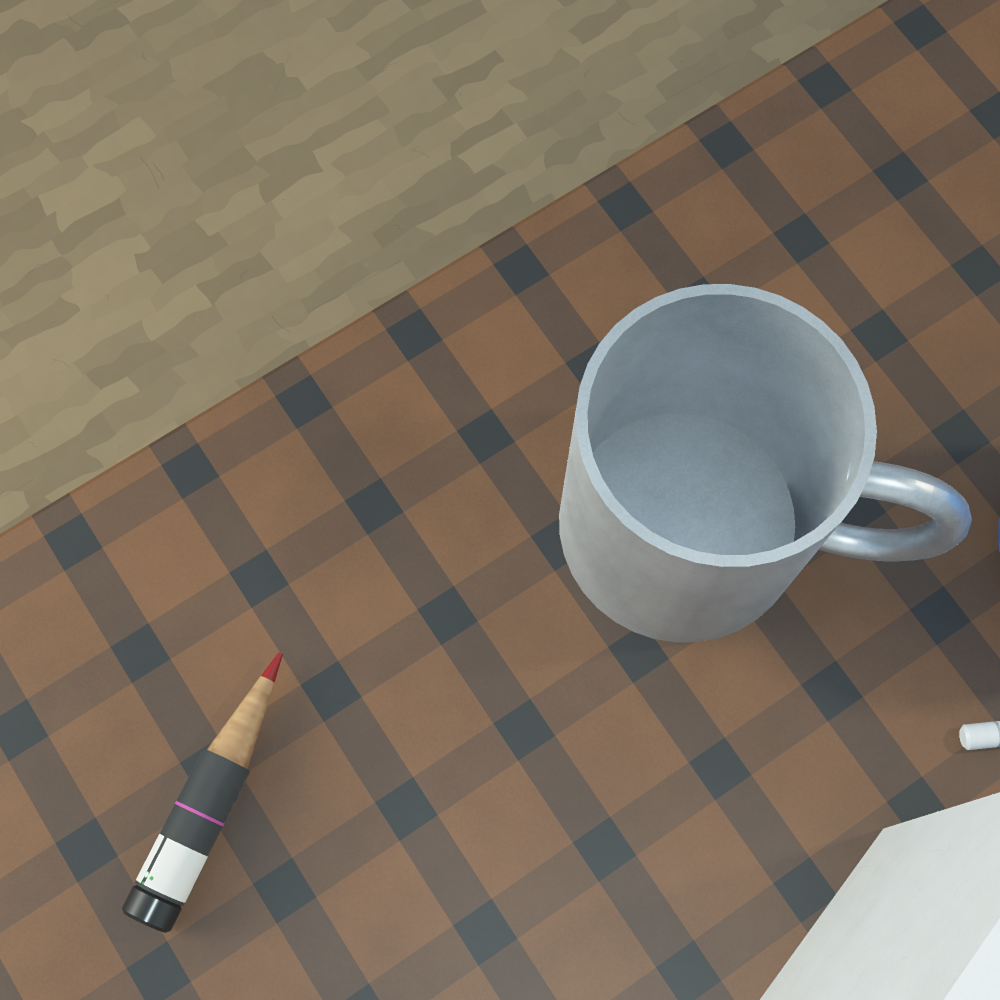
I need to know which is nearer the camera, point [617, 86] or the mug at [727, 464].
Answer: The mug at [727, 464]
distance from camera to the marker at [199, 813] in cm?
Answer: 43.1 centimeters
How far is it from point [775, 283] over to the marker at [199, 813] in cm?
Answer: 25.3 centimeters
Looking at this photo, what's the depth of point [617, 485] in cm?
Answer: 47.3 centimeters
is point [113, 416] closer than 300 centimeters to the camera
(Y/N)
Answer: Y
I need to know if point [467, 191] is closer than 200 centimeters to the camera. (Y/N)
Answer: Y
Tell me the distance from the viewpoint to point [97, 35]. (Unit: cm)
Answer: 143.3 centimeters
Can you estimate how far point [617, 86] is from point [467, 191] in cm?
Answer: 18.3 centimeters
